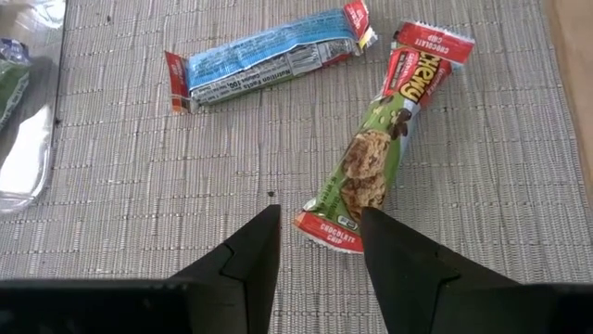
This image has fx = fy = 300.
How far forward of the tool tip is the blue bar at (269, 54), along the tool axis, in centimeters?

The along-axis distance from the fingertips to the blue bar at (269, 54) works out to 9.3 cm.

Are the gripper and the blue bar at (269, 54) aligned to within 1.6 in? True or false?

False.

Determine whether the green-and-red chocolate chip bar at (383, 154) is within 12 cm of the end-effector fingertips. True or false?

True.

